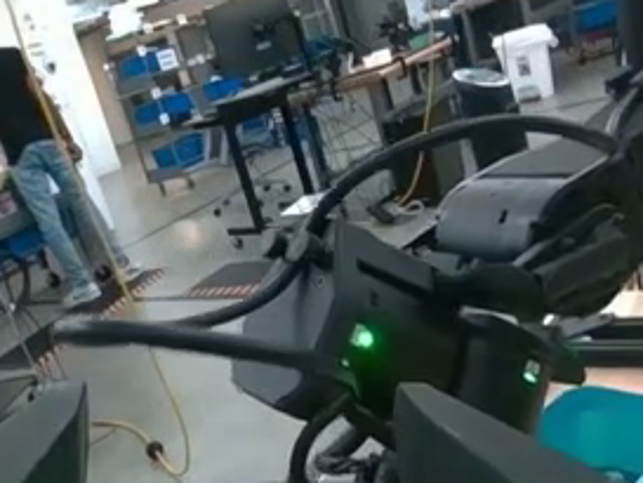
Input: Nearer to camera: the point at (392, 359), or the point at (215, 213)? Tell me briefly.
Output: Pretty sure it's the point at (392, 359).
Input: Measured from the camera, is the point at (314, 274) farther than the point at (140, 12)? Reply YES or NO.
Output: NO
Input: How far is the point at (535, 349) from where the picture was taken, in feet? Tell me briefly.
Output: 1.1 ft, roughly.
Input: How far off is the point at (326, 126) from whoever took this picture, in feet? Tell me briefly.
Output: Somewhere near 17.5 ft.
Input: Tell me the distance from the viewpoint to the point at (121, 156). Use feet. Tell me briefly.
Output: 18.9 ft or so.
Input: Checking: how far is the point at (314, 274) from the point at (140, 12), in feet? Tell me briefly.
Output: ~18.7 ft
